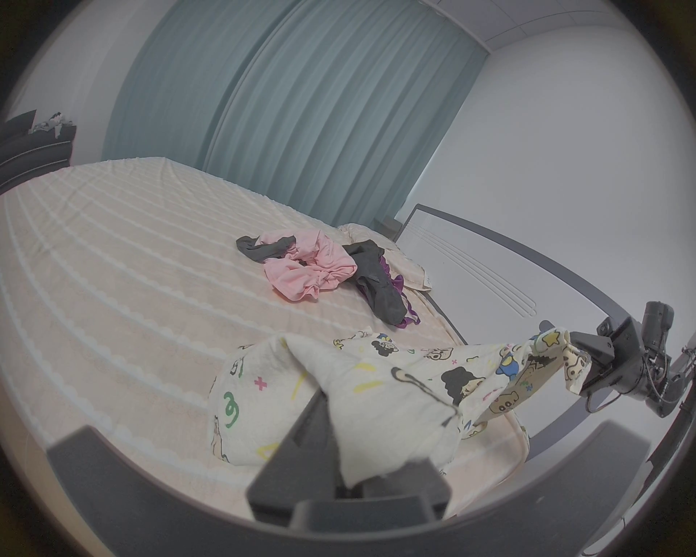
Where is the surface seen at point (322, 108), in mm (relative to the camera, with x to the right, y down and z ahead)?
(-188, -1330, 1149)

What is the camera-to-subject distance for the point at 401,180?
156.0 centimetres

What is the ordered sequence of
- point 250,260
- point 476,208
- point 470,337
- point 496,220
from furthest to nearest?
point 476,208
point 496,220
point 470,337
point 250,260

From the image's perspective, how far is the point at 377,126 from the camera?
1.269 m

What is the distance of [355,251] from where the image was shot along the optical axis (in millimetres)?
687

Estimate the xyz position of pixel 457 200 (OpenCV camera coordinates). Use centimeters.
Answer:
(66.7, -47.1, 98.4)

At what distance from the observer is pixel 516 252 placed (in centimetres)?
56.3

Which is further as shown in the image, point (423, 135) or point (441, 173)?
point (423, 135)

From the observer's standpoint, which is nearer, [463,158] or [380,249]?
[380,249]

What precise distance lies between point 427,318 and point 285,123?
1658 millimetres

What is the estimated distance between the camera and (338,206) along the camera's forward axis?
1571 mm

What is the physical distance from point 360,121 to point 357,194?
62.6cm

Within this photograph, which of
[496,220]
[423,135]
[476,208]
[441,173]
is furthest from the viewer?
[423,135]

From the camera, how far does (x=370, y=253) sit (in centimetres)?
64.4

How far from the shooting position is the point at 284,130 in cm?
119.9

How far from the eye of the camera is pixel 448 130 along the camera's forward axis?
1282 mm

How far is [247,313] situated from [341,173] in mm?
1462

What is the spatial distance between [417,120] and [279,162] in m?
1.238

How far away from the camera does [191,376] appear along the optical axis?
0.181 meters

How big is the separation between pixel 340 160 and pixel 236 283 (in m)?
1.419

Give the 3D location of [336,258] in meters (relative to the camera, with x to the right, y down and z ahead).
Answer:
(-0.032, -0.061, 0.573)

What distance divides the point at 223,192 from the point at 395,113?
4.798 ft

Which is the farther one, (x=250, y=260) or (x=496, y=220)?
(x=496, y=220)
